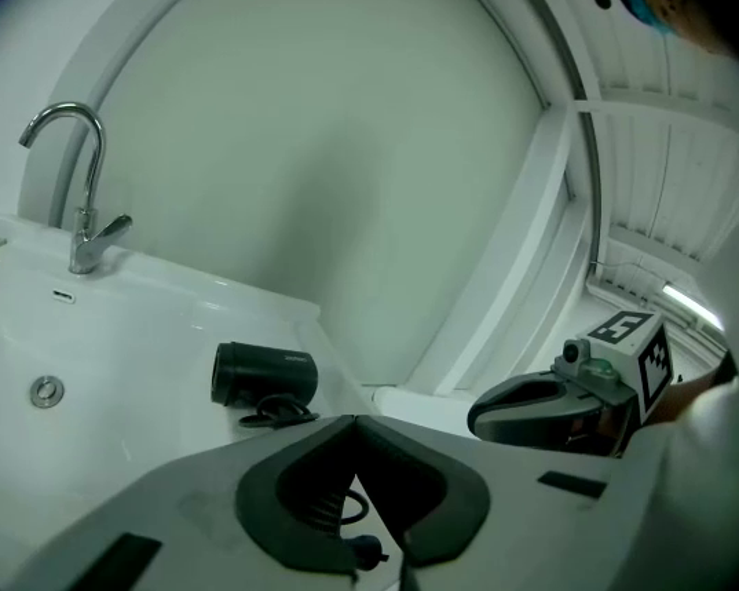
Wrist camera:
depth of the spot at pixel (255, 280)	52 cm
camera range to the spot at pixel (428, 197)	72 cm
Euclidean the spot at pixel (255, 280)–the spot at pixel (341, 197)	34 cm
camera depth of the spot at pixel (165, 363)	20 cm
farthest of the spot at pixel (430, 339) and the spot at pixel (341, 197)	The spot at pixel (430, 339)
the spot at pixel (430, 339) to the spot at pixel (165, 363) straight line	108 cm
